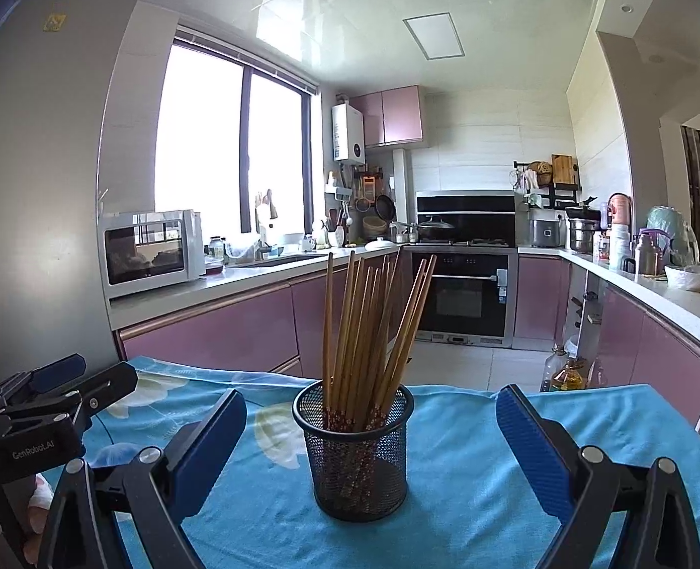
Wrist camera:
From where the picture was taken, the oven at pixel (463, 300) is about 2.29 m away.
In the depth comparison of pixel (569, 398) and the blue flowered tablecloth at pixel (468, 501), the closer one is the blue flowered tablecloth at pixel (468, 501).
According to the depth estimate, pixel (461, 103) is 2.46 m from the camera.
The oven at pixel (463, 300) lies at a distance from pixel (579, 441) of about 2.15 m.
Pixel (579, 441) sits 0.23 m from the camera.
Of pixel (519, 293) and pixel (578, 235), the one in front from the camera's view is pixel (578, 235).
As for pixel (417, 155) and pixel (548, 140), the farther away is pixel (417, 155).
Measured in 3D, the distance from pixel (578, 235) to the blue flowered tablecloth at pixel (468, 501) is 2.02 m.
